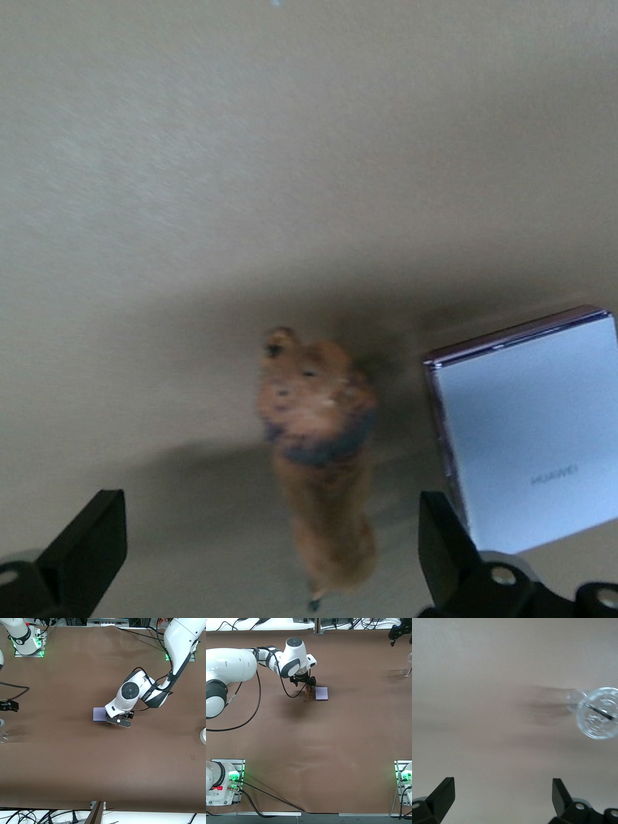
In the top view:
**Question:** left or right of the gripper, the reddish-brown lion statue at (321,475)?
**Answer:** Should be right.

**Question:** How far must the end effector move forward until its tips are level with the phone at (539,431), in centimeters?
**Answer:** 3.3 cm from the fingertips.

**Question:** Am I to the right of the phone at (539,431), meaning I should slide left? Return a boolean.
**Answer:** False

